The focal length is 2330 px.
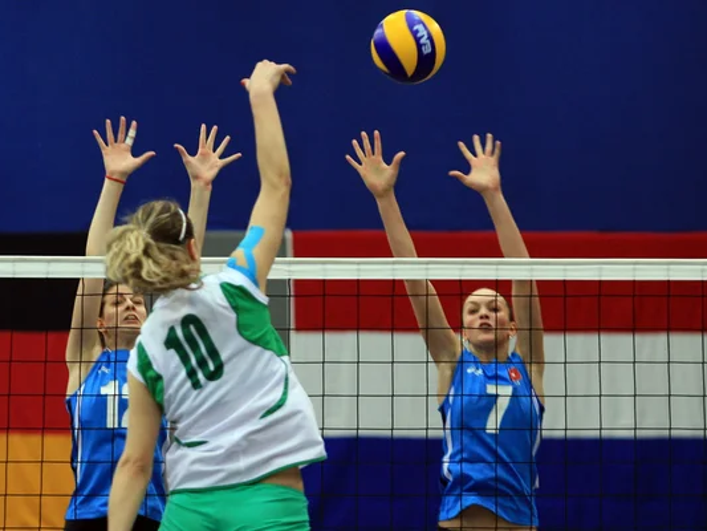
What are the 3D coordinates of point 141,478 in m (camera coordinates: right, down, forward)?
(-0.50, 0.51, 5.53)

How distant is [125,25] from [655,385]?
3530mm

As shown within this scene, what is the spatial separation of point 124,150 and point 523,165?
3.93m

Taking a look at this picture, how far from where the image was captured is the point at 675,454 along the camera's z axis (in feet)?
41.8

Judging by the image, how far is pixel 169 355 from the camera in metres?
5.43

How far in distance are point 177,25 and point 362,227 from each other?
1535mm

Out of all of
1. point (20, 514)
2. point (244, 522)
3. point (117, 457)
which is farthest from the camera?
point (20, 514)

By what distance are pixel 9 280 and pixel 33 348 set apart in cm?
41

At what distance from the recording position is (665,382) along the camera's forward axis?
12.7 m

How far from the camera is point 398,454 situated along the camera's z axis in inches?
503

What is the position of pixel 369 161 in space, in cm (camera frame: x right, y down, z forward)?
(6, -41, 911)

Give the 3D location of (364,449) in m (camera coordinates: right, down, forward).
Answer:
(0.06, 1.01, 12.74)

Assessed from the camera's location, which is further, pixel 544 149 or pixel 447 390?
pixel 544 149

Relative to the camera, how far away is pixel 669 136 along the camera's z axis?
42.6ft

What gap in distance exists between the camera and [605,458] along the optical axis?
1272 cm

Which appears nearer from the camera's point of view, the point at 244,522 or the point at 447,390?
the point at 244,522

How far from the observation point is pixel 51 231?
498 inches

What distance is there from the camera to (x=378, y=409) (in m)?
12.7

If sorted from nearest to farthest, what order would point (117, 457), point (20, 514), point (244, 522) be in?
1. point (244, 522)
2. point (117, 457)
3. point (20, 514)

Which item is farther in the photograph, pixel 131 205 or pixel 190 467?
pixel 131 205

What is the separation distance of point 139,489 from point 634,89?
7899 mm

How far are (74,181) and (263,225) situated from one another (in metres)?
7.06

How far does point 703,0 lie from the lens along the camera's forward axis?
13200mm
